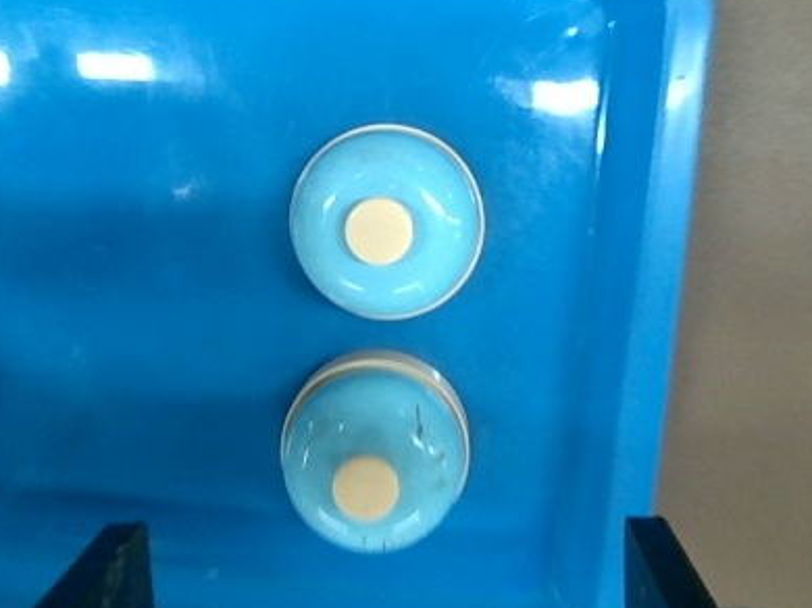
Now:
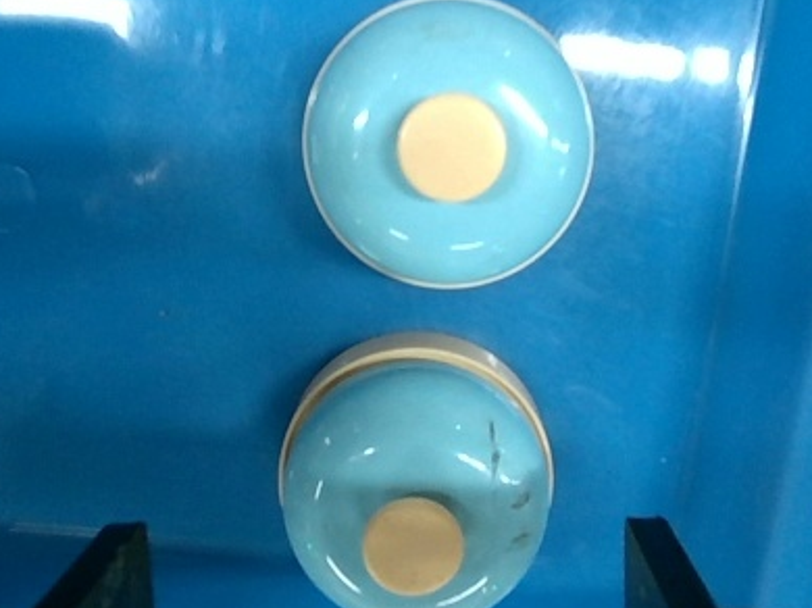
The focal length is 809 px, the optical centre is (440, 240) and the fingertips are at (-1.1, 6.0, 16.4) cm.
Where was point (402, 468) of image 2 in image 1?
[359, 438]
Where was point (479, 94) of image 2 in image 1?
[396, 196]
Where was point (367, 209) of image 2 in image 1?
[330, 269]
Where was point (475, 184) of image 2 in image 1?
[396, 252]
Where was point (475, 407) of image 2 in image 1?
[407, 397]
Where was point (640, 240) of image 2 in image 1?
[525, 281]
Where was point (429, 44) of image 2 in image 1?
[365, 164]
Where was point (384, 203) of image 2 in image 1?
[340, 265]
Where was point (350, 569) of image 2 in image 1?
[327, 505]
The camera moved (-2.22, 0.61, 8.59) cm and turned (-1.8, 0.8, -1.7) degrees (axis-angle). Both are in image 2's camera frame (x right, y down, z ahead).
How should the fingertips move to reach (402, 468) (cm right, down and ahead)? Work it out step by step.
In image 1: (359, 438)
Lens distortion: small
Corrected for the turn = (359, 438) rotated by (1.8, -0.8, 1.7) degrees = (343, 409)
Parallax in x = 343 - 402 = -59 px
Pixels from centre = 343 - 440 = -97 px
Depth = (focal length * move right - pixels from centre * move ahead) / parallax = (809 * (-2.22) - (-97) * 8.59) / (-59) = (-1795.98 - (-833.23)) / (-59) = -962.75 / (-59) = 16.3 cm
Right of the camera = (x - centre x) * depth / focal length = (402 - 440) * 16.3 / 809 = -0.8 cm
Down from the camera = (y - centre y) * depth / focal length = (468 - 240) * 16.3 / 809 = 4.6 cm
Offset = (right, down, depth) - fingertips = (-0.8, 4.6, 16.3) - (-1.1, 6.0, 16.4) = (0.3, -1.4, -0.1) cm
Would closing now pinch that exact spot? maybe
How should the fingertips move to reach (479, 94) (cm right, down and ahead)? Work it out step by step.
In image 1: (396, 196)
Lens distortion: small
Corrected for the turn = (396, 196) rotated by (1.8, -0.8, 1.7) degrees = (386, 169)
Parallax in x = 386 - 479 = -93 px
Pixels from centre = 386 - 440 = -54 px
Depth = (focal length * move right - pixels from centre * move ahead) / parallax = (809 * (-2.22) - (-54) * 8.59) / (-93) = (-1795.98 - (-463.86)) / (-93) = -1332.12 / (-93) = 14.3 cm
Right of the camera = (x - centre x) * depth / focal length = (479 - 440) * 14.3 / 809 = 0.7 cm
Down from the camera = (y - centre y) * depth / focal length = (94 - 240) * 14.3 / 809 = -2.6 cm
Offset = (right, down, depth) - fingertips = (0.7, -2.6, 14.3) - (-1.1, 6.0, 16.4) = (1.8, -8.6, -2.1) cm
Would closing now pinch that exact spot? no
